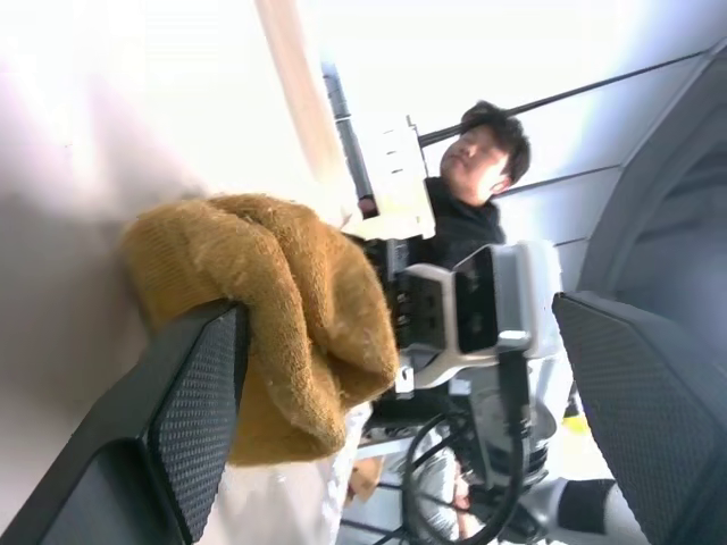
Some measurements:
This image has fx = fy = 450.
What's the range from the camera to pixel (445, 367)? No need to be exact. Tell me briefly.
211 mm.
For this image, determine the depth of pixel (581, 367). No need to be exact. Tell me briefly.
I'd say 90 mm.
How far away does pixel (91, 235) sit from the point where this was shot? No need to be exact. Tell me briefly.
About 116 mm from the camera.
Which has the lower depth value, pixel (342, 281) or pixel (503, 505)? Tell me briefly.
Pixel (342, 281).
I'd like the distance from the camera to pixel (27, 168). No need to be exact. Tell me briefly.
I'd say 104 mm.
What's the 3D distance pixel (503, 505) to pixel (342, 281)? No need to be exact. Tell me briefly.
~152 mm
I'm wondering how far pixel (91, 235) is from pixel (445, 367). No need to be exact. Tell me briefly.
Around 155 mm, point to point.
